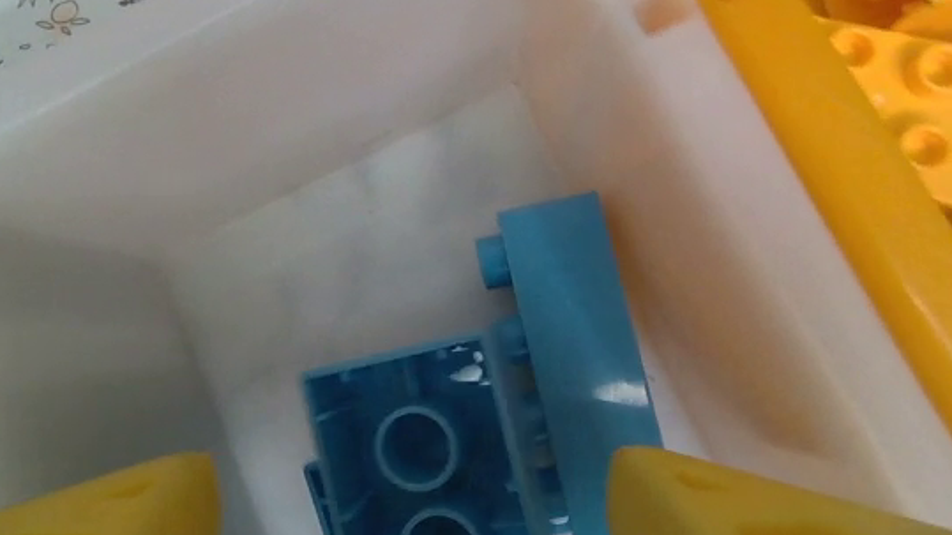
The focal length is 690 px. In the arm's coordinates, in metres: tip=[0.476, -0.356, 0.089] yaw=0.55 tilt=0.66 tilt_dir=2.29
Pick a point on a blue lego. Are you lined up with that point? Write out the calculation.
Blue lego: at (415, 486)
Spot straight below the gripper: (436, 453)
Gap right in the image ~ -0.003 m
Gap up in the image ~ -0.005 m
Image right, in the arm's axes = (cos(yaw), sin(yaw)) = (cos(0.55), sin(0.55)) = (0.853, 0.523)
Image up, in the arm's axes = (-sin(yaw), cos(yaw)) = (-0.523, 0.853)
Move = gap right * image right + gap up * image up = -0.003 * (0.853, 0.523) + (-0.005) * (-0.523, 0.853) = (0.000, -0.006) m
New position = tip + move = (0.476, -0.356) + (0.000, -0.006) = (0.476, -0.362) m
Distance to move = sqrt(0.000**2 + (-0.006)**2) = 0.006 m
Lined up (within 0.02 m)? 0.006 < 0.02, so yes
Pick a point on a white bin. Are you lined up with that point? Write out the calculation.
White bin: at (230, 195)
Spot straight below the gripper: (436, 453)
Gap right in the image ~ -0.046 m
Gap up in the image ~ 0.054 m
Image right, in the arm's axes = (cos(yaw), sin(yaw)) = (cos(0.55), sin(0.55)) = (0.853, 0.523)
Image up, in the arm's axes = (-sin(yaw), cos(yaw)) = (-0.523, 0.853)
Move = gap right * image right + gap up * image up = -0.046 * (0.853, 0.523) + 0.054 * (-0.523, 0.853) = (-0.067, 0.022) m
New position = tip + move = (0.476, -0.356) + (-0.067, 0.022) = (0.409, -0.334) m
Distance to move = sqrt((-0.067)**2 + 0.022**2) = 0.071 m
Lined up (within 0.02 m)? 0.071 >= 0.02, so no
